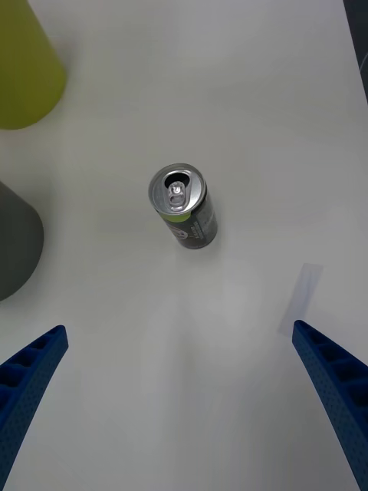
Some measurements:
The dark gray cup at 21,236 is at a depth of 36.1 centimeters.
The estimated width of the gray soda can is 4.6 centimeters.
